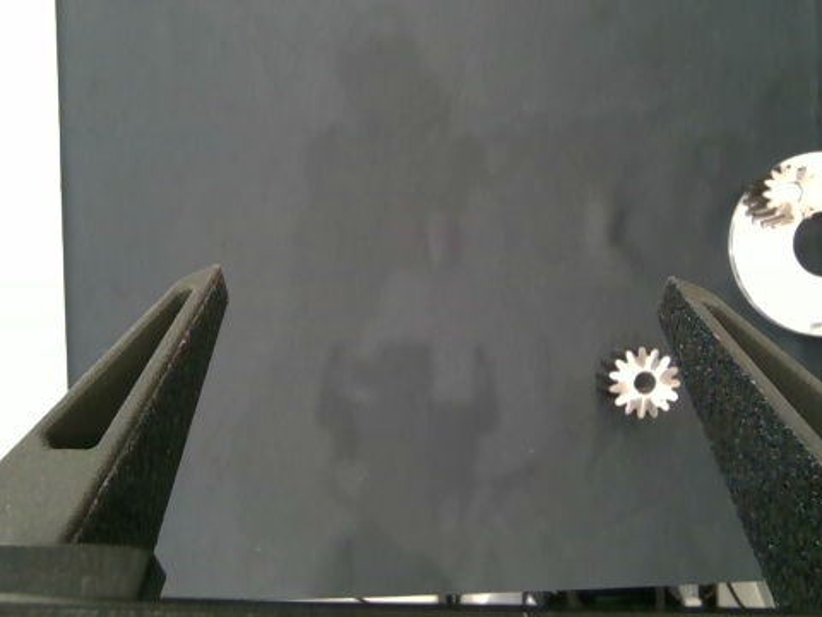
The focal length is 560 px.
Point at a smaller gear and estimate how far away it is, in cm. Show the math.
Pixel: (643, 388)
Edges: (638, 417), (647, 352)
Apparent span = sqrt((647 - 638)**2 + (417 - 352)**2) = 66 px
True span ~ 4.8 cm
Depth = focal length * true span / apparent span = 560 * 4.8 / 66 = 40.7 cm
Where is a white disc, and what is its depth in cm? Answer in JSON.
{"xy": [814, 305], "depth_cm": 41.9}
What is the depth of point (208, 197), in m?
0.436
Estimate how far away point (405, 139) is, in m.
0.436
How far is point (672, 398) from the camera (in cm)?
40.7
